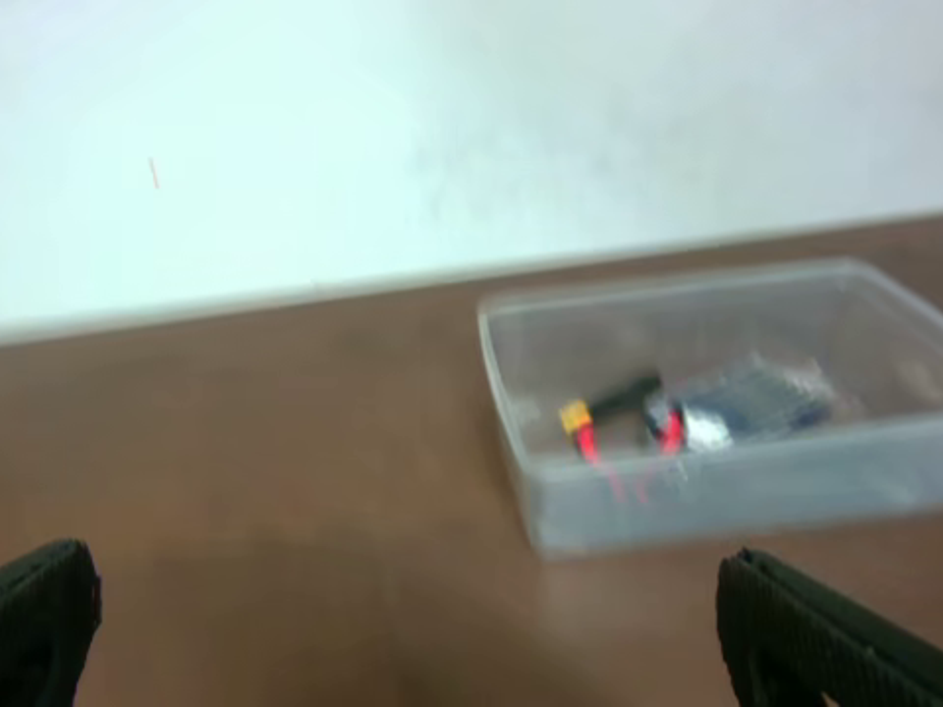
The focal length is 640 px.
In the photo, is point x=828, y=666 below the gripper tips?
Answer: yes
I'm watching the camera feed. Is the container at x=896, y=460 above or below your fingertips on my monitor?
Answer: above
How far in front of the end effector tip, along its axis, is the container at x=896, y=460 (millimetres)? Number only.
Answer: 243
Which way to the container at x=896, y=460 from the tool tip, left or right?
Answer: right
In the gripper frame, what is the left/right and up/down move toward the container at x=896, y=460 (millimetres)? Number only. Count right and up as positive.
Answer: (294, -152)
